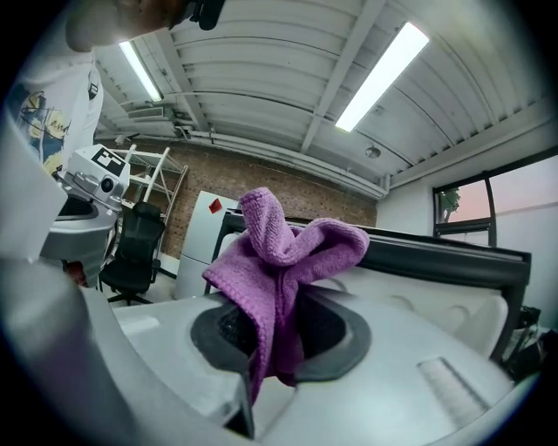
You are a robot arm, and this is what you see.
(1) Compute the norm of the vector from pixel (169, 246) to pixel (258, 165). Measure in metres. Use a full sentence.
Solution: In the real scene, pixel (169, 246) and pixel (258, 165) are separated by 2.05 m, point to point.
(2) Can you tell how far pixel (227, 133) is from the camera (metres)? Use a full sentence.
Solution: The distance from the camera to pixel (227, 133) comes out to 2.03 m.
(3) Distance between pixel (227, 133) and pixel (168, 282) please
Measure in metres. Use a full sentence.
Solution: Measured point to point, pixel (227, 133) and pixel (168, 282) are 2.68 m apart.
